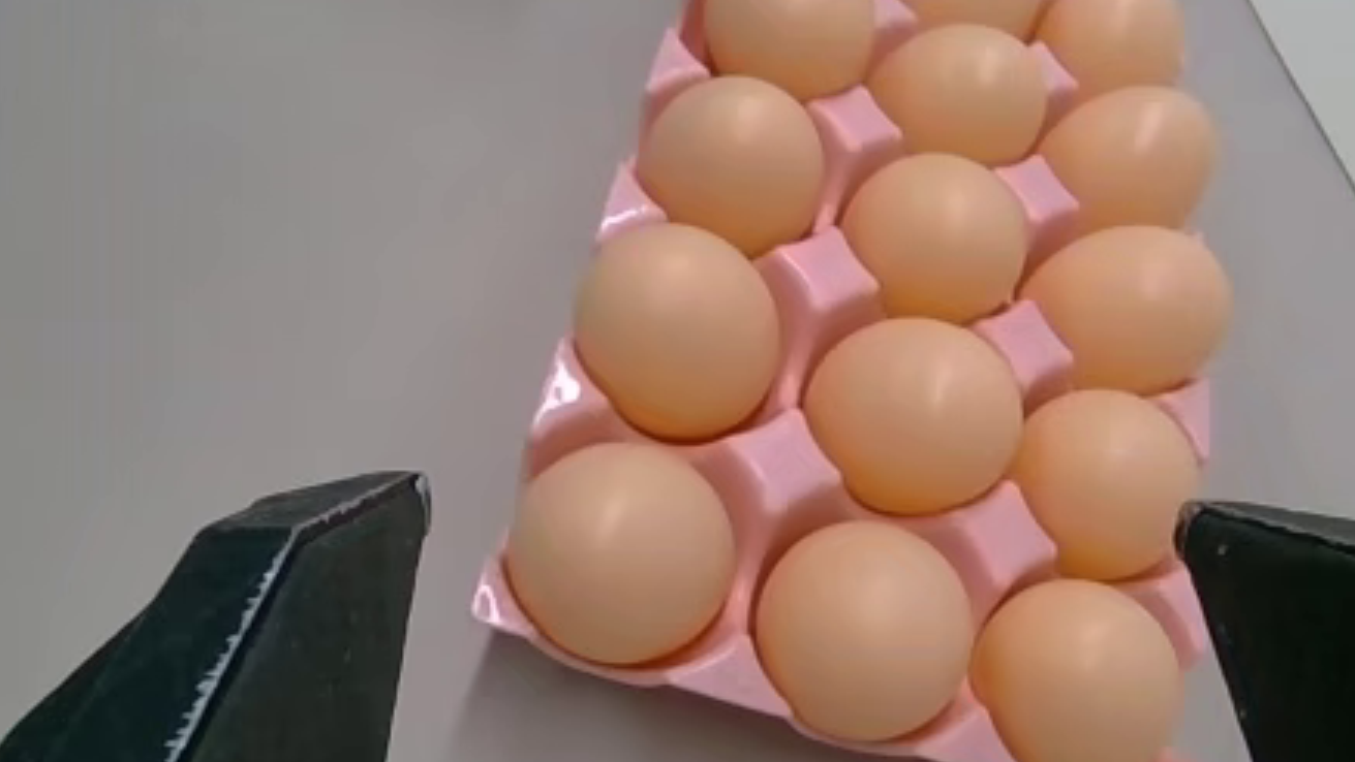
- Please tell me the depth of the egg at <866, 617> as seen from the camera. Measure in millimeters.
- 209 mm
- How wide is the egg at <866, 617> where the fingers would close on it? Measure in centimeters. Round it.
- 4 cm
